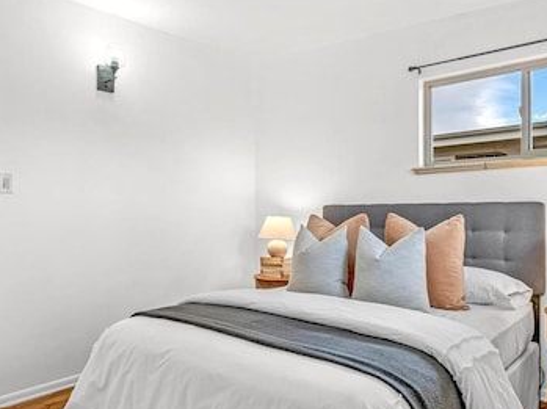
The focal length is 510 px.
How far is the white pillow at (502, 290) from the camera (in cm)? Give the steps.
Opposite edges: (464, 285), (532, 292)
Physical size ≈ 38.5 cm
Size in pixels = √((532 - 464)² + (292 - 285)²) = 68 px
Depth = focal length · physical size / size in pixels = 510 · 38.5 / 68 = 288.8 cm
